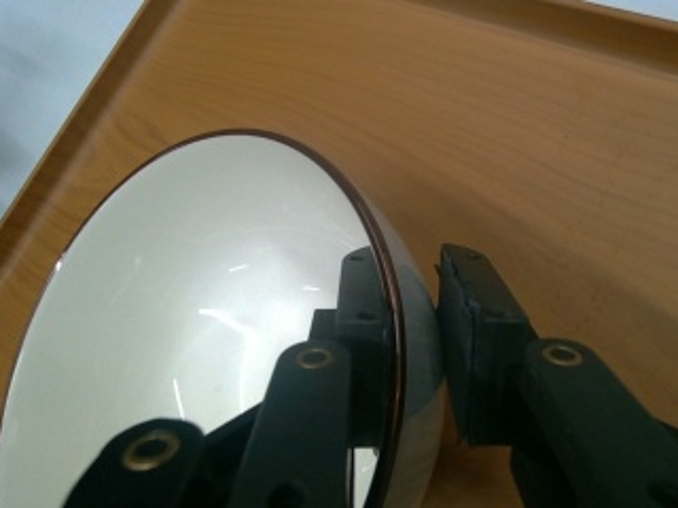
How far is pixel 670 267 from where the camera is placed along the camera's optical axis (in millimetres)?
119

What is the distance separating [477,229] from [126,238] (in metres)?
0.10

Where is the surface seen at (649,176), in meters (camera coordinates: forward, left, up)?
(0.127, -0.091, 0.023)

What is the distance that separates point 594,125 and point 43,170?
252 mm

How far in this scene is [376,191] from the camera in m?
0.17

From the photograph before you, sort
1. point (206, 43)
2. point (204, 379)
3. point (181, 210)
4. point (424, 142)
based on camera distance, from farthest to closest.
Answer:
point (206, 43) → point (424, 142) → point (204, 379) → point (181, 210)

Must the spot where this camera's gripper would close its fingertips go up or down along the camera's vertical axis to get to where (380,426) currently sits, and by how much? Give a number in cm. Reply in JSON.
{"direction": "down", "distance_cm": 1.9}

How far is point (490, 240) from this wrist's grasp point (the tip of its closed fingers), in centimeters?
4.6

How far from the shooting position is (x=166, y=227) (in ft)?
0.38

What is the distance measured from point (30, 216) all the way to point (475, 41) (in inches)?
9.07

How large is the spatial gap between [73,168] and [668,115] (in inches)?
10.29

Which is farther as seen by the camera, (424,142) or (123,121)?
(123,121)

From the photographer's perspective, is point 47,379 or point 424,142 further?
point 424,142

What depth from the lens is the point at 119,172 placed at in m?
0.23

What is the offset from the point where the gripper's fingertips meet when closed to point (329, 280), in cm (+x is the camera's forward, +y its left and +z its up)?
(1.1, 1.9, 0.0)

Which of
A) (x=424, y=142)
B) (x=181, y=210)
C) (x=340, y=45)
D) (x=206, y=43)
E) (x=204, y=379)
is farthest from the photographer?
(x=206, y=43)

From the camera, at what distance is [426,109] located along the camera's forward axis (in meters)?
0.17

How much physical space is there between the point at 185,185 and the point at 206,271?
0.03m

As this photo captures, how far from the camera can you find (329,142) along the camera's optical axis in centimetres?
18.1

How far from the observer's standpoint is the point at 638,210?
4.98 inches

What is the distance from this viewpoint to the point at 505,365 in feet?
0.22

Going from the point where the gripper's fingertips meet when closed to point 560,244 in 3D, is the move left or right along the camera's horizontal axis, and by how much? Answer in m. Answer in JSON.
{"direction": "right", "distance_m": 0.049}

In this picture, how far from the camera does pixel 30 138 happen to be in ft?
0.91

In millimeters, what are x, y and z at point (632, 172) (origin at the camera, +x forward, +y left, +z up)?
(130, -87, 24)

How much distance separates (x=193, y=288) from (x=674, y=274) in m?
0.13

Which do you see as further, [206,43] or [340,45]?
[206,43]

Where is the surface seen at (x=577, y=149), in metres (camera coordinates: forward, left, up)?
(0.139, -0.075, 0.033)
